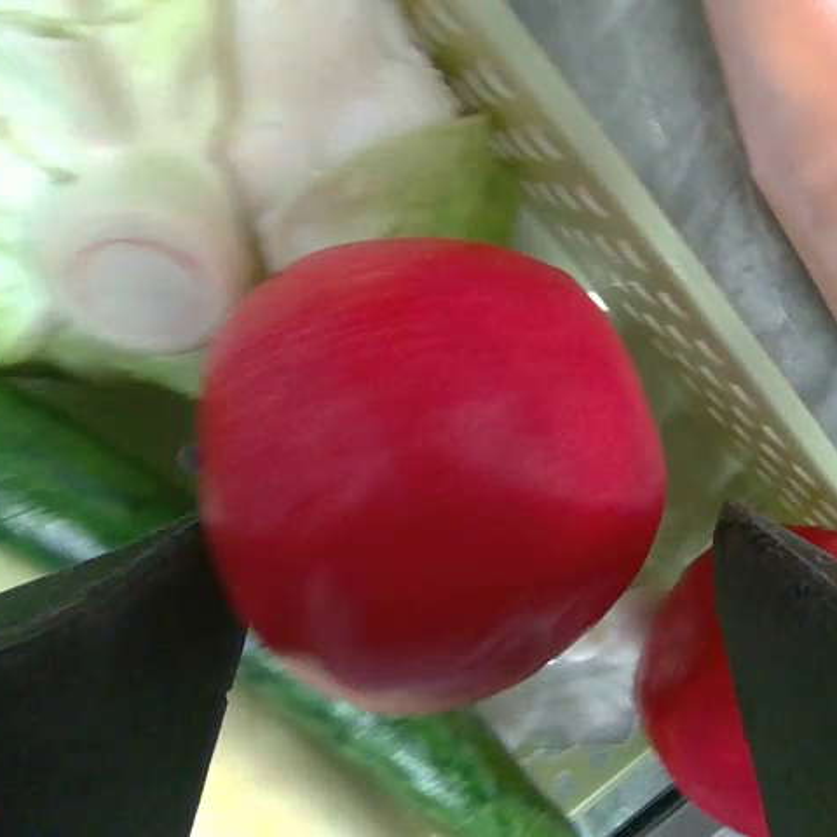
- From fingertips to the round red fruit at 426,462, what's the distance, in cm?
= 5.1
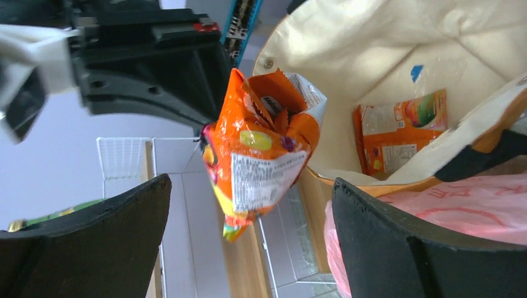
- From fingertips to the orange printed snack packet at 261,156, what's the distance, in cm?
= 1.6
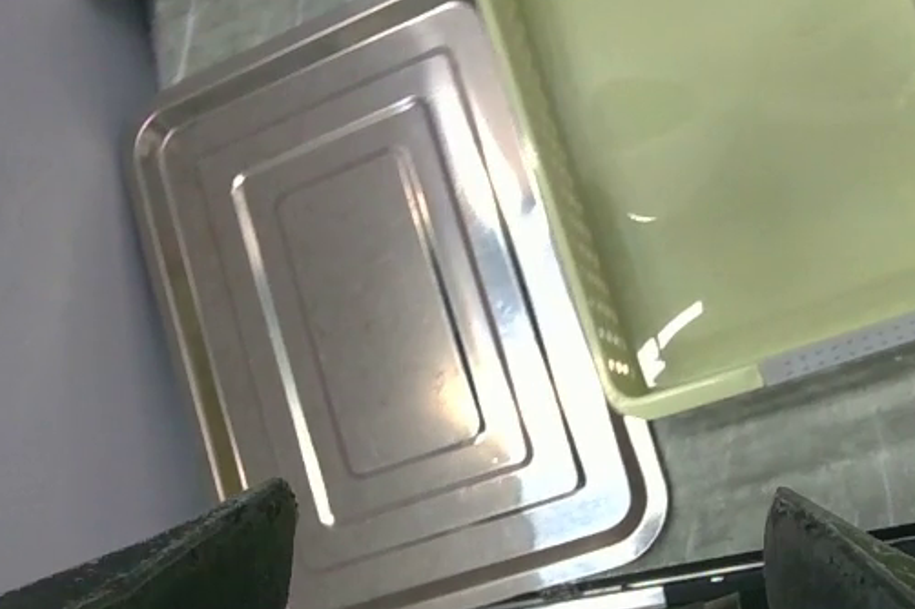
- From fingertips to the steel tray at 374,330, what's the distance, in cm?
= 32.3
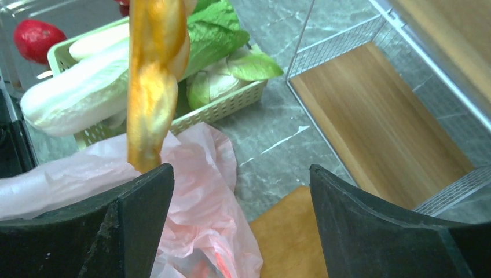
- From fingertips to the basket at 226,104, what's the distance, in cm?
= 25.9
